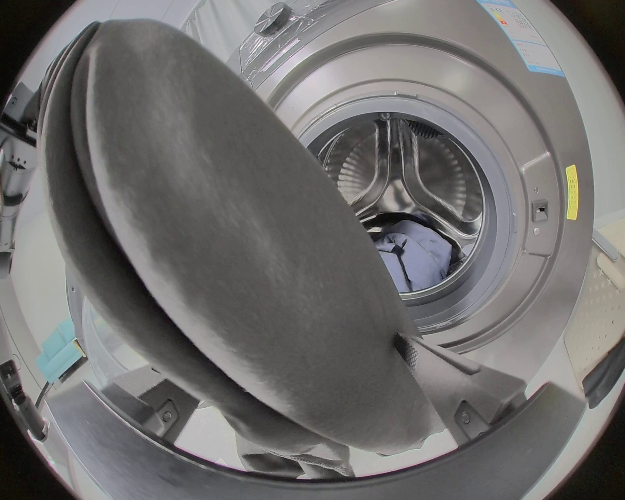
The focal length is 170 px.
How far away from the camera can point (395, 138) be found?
351 mm

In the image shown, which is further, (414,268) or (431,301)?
(414,268)

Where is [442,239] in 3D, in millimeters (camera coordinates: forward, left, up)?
(317, -285, 23)

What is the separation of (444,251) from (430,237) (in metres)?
0.05

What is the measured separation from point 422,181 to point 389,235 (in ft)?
0.53

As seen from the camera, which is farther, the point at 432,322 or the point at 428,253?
the point at 428,253

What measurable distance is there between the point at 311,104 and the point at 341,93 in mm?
41

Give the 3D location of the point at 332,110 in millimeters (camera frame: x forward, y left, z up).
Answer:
(154, -22, 154)

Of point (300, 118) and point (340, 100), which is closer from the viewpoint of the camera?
point (340, 100)

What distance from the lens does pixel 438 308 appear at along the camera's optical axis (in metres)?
0.21

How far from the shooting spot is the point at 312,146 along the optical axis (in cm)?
19.7

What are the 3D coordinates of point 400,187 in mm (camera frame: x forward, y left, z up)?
(387, -221, 157)

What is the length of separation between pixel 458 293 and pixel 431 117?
223 millimetres

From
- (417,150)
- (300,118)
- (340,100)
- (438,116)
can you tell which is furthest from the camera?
(417,150)

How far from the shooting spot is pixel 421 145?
33.8cm

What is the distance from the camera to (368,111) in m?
0.14

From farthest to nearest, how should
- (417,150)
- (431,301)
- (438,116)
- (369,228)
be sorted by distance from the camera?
(369,228) → (417,150) → (431,301) → (438,116)

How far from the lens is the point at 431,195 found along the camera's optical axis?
358 millimetres

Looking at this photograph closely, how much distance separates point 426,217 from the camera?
1.269ft

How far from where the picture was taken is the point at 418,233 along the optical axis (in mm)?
362

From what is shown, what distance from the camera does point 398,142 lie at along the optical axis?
35.1 centimetres

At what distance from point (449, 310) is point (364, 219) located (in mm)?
350

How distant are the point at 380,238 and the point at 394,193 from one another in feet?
0.41
